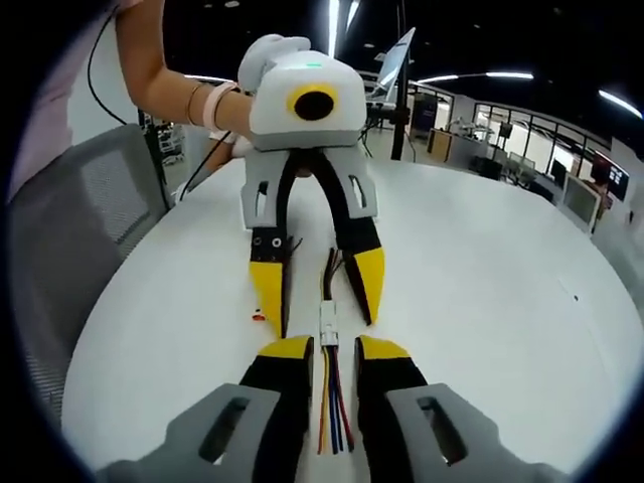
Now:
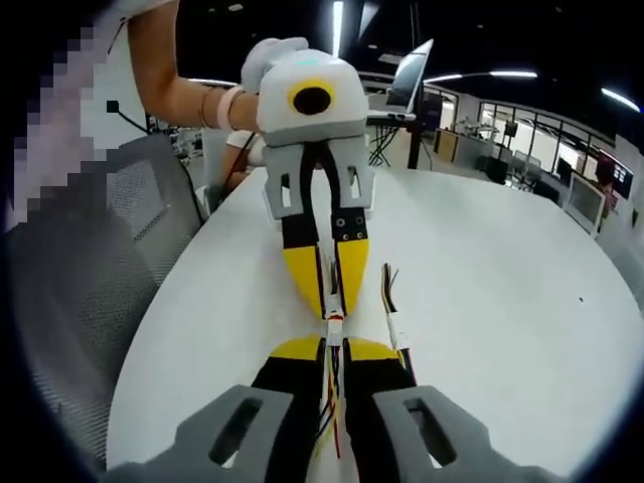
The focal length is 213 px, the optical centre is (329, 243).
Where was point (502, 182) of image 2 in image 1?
[495, 179]
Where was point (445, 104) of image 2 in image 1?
[440, 104]
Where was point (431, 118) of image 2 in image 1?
[425, 118]
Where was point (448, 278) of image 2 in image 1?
[411, 267]
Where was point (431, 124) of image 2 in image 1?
[425, 124]
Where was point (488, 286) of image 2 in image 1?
[462, 278]
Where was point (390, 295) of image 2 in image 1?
[334, 282]
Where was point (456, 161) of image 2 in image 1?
[449, 161]
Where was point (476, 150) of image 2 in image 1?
[470, 150]
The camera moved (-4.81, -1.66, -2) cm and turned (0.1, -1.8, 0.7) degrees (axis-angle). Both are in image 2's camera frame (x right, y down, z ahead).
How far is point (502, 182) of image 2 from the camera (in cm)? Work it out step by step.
Match in image 1: (495, 179)
Lens distortion: too large to triangulate
Depth by eye: about 311.8 cm
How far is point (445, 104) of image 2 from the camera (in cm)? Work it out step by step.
Match in image 1: (440, 104)
Lens distortion: too large to triangulate
Depth by eye: about 436.4 cm
